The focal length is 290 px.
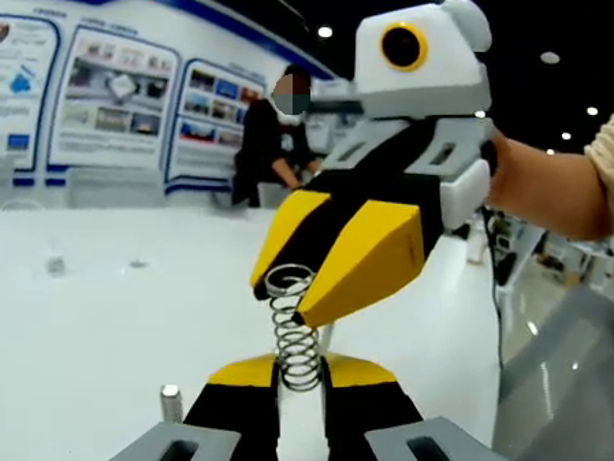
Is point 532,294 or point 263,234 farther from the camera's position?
point 532,294

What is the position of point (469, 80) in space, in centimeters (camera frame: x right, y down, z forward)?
(8.1, -7.3, 11.3)

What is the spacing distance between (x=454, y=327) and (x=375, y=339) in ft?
0.548

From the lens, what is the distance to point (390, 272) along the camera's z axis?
0.282ft

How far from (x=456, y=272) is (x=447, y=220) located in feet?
2.670

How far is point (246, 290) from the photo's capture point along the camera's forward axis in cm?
47.6

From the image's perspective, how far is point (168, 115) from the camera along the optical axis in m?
2.004

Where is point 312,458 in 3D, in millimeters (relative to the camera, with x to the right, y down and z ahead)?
(7, 177, 174)

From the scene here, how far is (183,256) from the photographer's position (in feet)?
1.900

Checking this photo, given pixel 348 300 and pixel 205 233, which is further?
pixel 205 233

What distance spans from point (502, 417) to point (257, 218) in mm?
1103

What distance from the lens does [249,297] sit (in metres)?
0.451

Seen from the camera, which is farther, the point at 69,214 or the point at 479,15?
the point at 69,214

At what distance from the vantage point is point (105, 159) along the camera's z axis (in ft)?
5.545

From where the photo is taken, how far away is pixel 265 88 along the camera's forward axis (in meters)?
2.728

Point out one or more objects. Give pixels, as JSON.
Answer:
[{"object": "coiled wire spring", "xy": [293, 319]}]

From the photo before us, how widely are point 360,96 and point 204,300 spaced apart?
0.364 meters

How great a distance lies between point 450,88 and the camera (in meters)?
0.121
